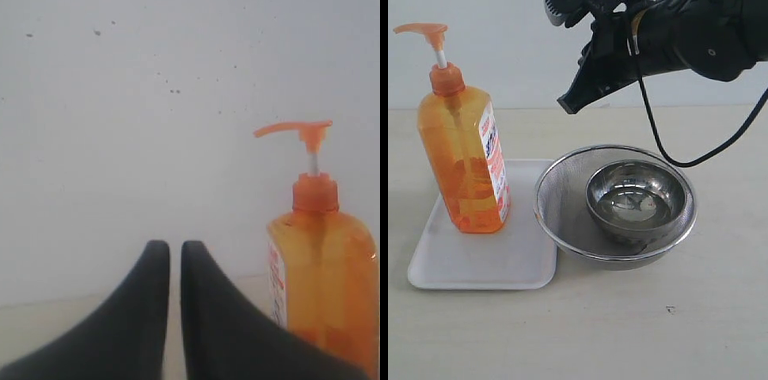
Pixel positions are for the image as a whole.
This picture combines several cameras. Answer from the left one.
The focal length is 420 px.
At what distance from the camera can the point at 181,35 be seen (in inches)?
23.06

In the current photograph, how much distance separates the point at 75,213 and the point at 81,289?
0.122 m

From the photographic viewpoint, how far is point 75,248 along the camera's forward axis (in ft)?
2.084

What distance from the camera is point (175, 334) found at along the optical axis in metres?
0.104

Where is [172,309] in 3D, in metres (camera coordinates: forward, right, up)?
(0.102, -0.004, -0.029)

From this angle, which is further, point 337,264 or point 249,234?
point 249,234

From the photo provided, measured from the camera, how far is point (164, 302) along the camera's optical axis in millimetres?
89

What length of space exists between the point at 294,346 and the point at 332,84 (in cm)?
62.5

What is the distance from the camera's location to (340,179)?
663 millimetres

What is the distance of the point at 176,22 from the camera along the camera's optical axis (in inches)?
22.90

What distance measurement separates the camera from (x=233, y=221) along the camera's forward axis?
658 mm

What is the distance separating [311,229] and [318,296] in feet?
0.173

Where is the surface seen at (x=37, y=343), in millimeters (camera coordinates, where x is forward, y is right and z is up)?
(576, -205, -205)

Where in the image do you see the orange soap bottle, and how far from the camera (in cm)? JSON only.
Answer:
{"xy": [327, 270], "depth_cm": 33.9}

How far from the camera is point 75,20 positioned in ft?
1.842

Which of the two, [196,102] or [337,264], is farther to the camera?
[196,102]

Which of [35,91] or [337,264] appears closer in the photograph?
[337,264]

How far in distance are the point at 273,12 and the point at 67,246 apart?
1.487 ft
